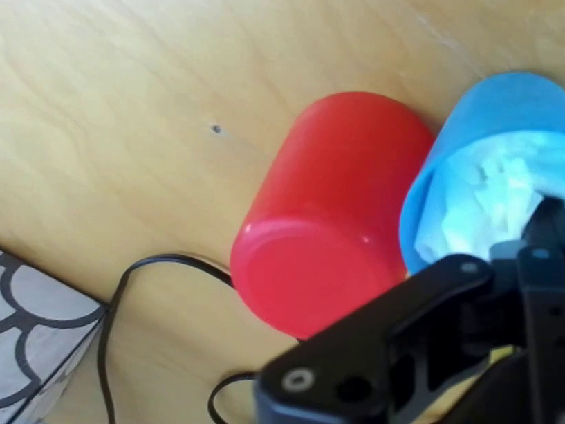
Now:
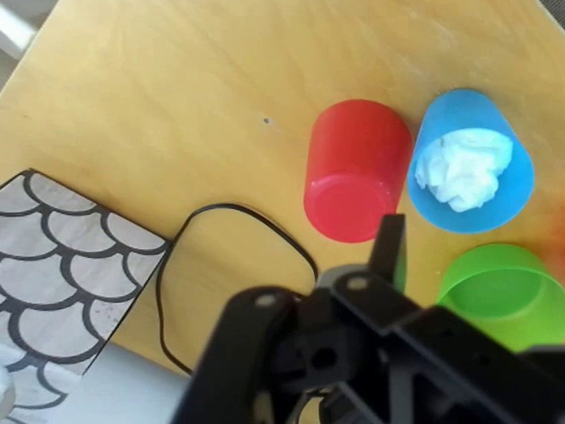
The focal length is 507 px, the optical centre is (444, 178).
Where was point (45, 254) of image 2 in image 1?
out of view
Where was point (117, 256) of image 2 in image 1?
[12, 333]
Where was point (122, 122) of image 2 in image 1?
[17, 136]
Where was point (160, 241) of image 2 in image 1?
[92, 306]
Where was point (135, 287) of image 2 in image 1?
[30, 382]
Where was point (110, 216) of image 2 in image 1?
[20, 271]
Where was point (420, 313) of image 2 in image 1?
on the gripper
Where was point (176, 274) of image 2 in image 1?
[124, 348]
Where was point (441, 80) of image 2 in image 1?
[489, 55]
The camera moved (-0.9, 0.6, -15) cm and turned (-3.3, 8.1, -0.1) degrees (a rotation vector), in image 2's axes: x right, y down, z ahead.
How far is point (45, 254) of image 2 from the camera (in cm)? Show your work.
Same point in image 1: out of view, so can't triangulate
Depth ≈ 34.8 cm
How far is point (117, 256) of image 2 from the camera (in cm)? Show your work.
Same point in image 1: (12, 333)
Lens distortion: small
Corrected for the turn = (12, 333) rotated by (3.3, -8.1, 0.1) degrees = (-120, 321)
Disparity in x = -120 - 117 = -237 px
Pixels from centre = -120 - 444 = -564 px
Depth = (focal length * move right - pixels from centre * move ahead) / disparity = (507 * (-0.9) - (-564) * (-15)) / (-237) = (-456.3 - 8460) / (-237) = -8916.3 / (-237) = 37.6 cm
